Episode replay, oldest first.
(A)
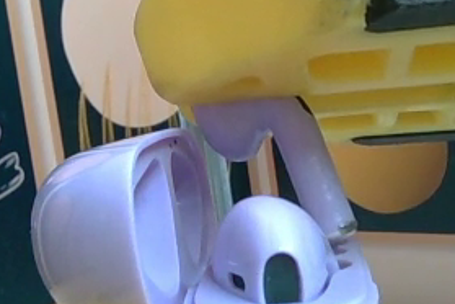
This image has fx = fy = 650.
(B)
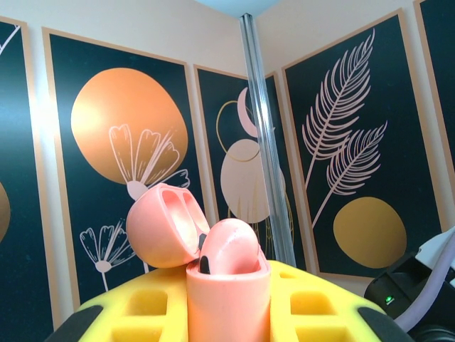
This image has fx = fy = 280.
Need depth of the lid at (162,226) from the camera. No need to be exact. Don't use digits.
Eight centimetres
